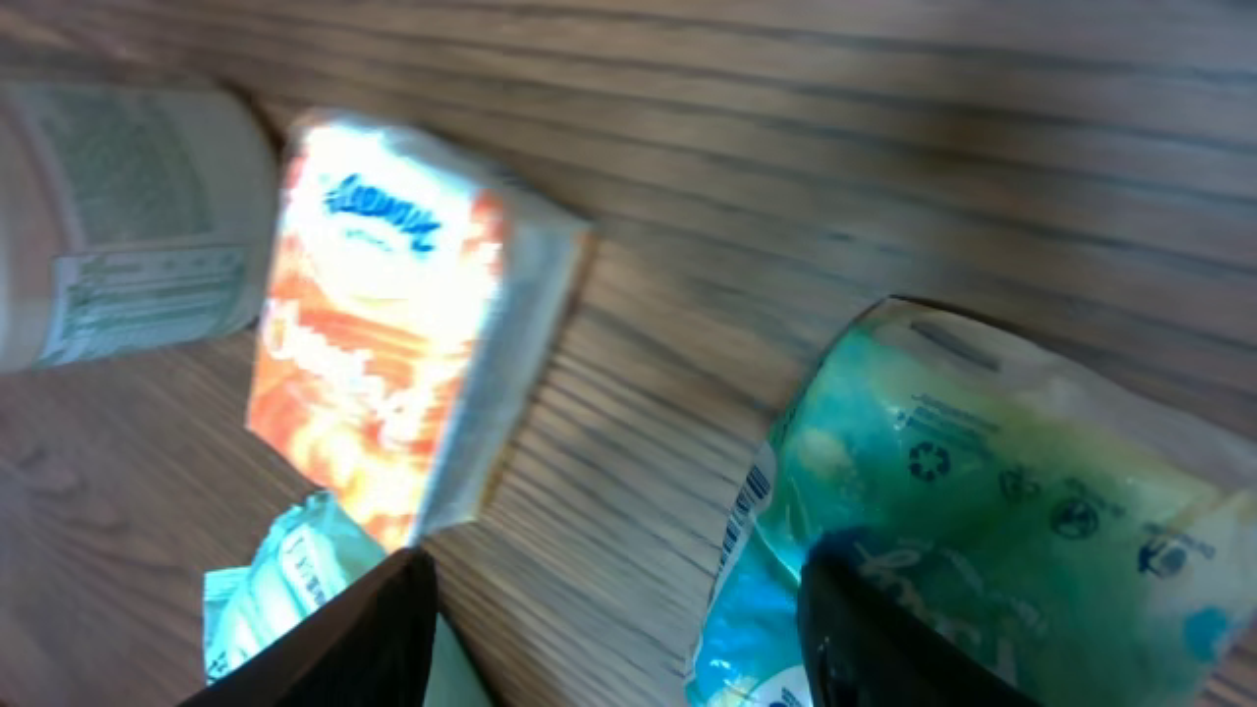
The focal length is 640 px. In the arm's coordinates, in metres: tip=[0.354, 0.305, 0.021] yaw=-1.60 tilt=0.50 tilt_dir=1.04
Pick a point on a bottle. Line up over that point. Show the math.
Bottle: at (138, 158)
Spot straight below the gripper: (692, 504)
Gap right in the picture ≈ -0.105 m
Gap up in the picture ≈ 0.066 m
Picture right, in the arm's axes = (cos(yaw), sin(yaw)) = (cos(-1.60), sin(-1.60)) = (-0.029, -1.000)
Picture up, in the arm's axes = (-sin(yaw), cos(yaw)) = (1.000, -0.029)
Move = gap right × picture right + gap up × picture up = -0.105 × (-0.029, -1.000) + 0.066 × (1.000, -0.029) = (0.069, 0.103) m
Goal = tip + move = (0.354, 0.305) + (0.069, 0.103) = (0.423, 0.408) m
Distance to move = √(0.069² + 0.103²) = 0.124 m
Lined up to begin with (within 0.02 m)? 0.124 ≥ 0.02, so no
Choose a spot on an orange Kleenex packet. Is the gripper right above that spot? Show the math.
Orange Kleenex packet: at (429, 254)
Spot straight below the gripper: (692, 504)
Gap right in the picture ≈ -0.037 m
Gap up in the picture ≈ 0.048 m
Picture right, in the arm's axes = (cos(yaw), sin(yaw)) = (cos(-1.60), sin(-1.60)) = (-0.029, -1.000)
Picture up, in the arm's axes = (-sin(yaw), cos(yaw)) = (1.000, -0.029)
Move = gap right × picture right + gap up × picture up = -0.037 × (-0.029, -1.000) + 0.048 × (1.000, -0.029) = (0.049, 0.036) m
Goal = tip + move = (0.354, 0.305) + (0.049, 0.036) = (0.403, 0.341) m
Distance to move = √(0.049² + 0.036²) = 0.061 m
Lined up (within 0.02 m)? 0.061 ≥ 0.02, so no
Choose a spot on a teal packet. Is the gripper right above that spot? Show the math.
Teal packet: at (1032, 501)
Spot straight below the gripper: (692, 504)
Gap right in the picture ≈ 0.051 m
Gap up in the picture ≈ 0.020 m
Picture right, in the arm's axes = (cos(yaw), sin(yaw)) = (cos(-1.60), sin(-1.60)) = (-0.029, -1.000)
Picture up, in the arm's axes = (-sin(yaw), cos(yaw)) = (1.000, -0.029)
Move = gap right × picture right + gap up × picture up = 0.051 × (-0.029, -1.000) + 0.020 × (1.000, -0.029) = (0.019, -0.052) m
Goal = tip + move = (0.354, 0.305) + (0.019, -0.052) = (0.373, 0.253) m
Distance to move = √(0.019² + (-0.052)²) = 0.055 m
Lined up (within 0.02 m)? 0.055 ≥ 0.02, so no
